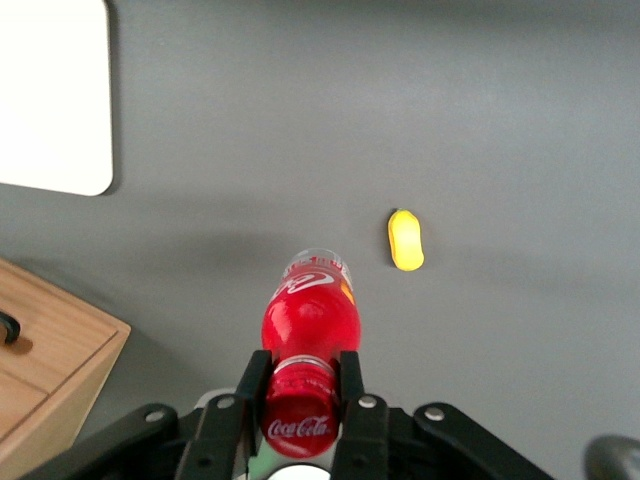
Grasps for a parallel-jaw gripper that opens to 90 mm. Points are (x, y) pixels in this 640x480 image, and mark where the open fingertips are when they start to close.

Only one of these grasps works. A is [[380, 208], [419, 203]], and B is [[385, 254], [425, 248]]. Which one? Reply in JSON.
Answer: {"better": "B", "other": "slips"}

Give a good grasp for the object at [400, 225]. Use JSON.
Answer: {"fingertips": [[382, 241], [424, 234]]}

